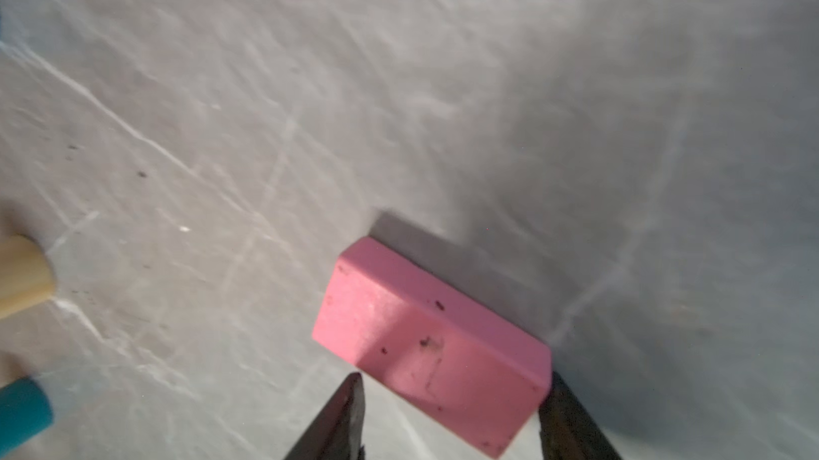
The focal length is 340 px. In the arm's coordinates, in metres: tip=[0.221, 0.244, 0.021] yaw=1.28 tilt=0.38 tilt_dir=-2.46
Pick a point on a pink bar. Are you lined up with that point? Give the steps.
Pink bar: at (434, 348)
Spot straight below the gripper: (447, 390)
Error right in the picture ≈ -0.002 m
Error up in the picture ≈ 0.016 m
Picture right, in the arm's axes = (cos(yaw), sin(yaw)) = (cos(1.28), sin(1.28)) = (0.287, 0.958)
Picture up, in the arm's axes = (-sin(yaw), cos(yaw)) = (-0.958, 0.287)
Move = error right · picture right + error up · picture up = -0.002 · (0.287, 0.958) + 0.016 · (-0.958, 0.287) = (-0.016, 0.003) m
Target = tip + move = (0.221, 0.244) + (-0.016, 0.003) = (0.205, 0.247) m
Distance to move = √((-0.016)² + 0.003²) = 0.016 m
Lined up (within 0.02 m)? 0.016 < 0.02, so yes
